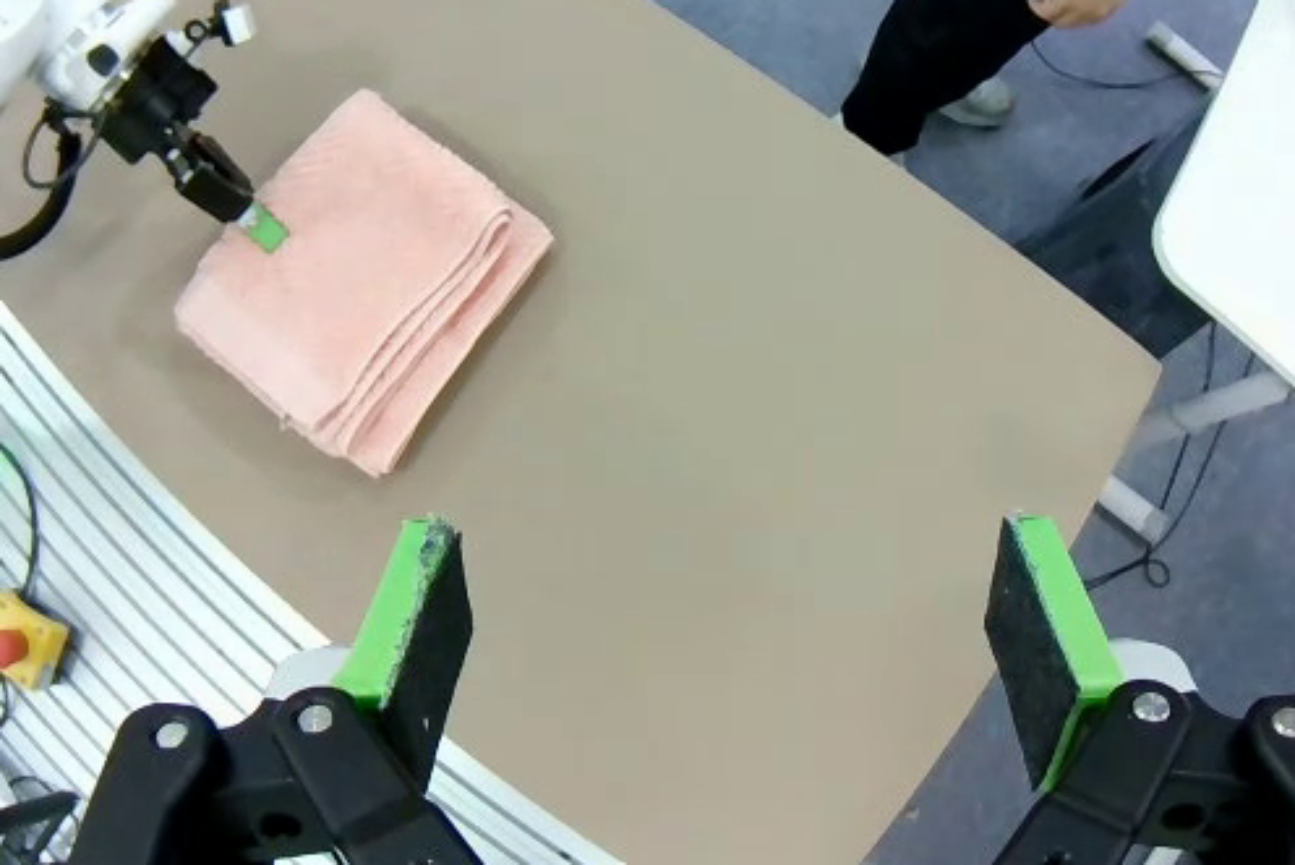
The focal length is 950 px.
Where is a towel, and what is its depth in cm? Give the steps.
Position in the image: (351, 325)
Edge pixels: (266, 403), (454, 158)
Size in pixels = √((454 - 266)² + (403 - 158)²) = 309 px
Physical size ≈ 23.6 cm
Distance from the camera = focal length × physical size / size in pixels = 950 × 23.6 / 309 = 72.6 cm
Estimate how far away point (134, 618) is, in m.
0.78
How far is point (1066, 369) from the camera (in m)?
0.77
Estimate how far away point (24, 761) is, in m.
0.72
